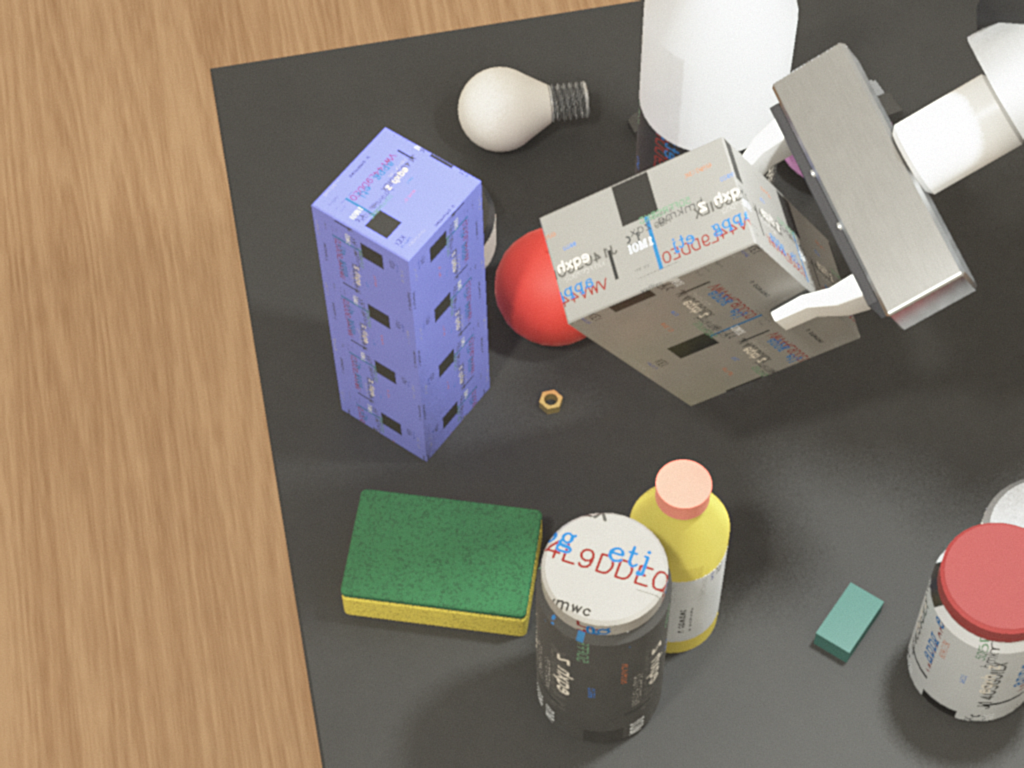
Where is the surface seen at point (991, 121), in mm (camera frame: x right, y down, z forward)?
(240, -132, 1097)

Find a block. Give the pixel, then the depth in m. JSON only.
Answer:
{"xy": [848, 622], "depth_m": 1.286}

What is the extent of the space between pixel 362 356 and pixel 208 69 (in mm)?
1281

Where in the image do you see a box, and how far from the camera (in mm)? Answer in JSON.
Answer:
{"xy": [405, 291], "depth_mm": 1212}

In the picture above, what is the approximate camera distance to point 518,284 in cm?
136.3

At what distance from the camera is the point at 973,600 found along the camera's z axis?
1.180 m

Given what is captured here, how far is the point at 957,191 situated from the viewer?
4.832 feet

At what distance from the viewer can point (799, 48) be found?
1542 millimetres

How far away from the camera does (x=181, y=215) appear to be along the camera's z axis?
2403 millimetres

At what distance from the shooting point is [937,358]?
1.401 m

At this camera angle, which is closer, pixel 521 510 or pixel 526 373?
pixel 521 510

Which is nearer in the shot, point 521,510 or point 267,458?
point 521,510

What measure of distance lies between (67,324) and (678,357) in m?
1.286

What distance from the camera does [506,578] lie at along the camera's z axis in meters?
1.288

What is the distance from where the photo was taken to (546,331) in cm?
136.9

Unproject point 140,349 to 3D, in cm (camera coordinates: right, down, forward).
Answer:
(-39.2, -3.6, 230.9)

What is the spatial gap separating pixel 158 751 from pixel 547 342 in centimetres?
85.5

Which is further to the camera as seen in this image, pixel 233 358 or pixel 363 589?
pixel 233 358

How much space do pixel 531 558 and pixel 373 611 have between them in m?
0.099
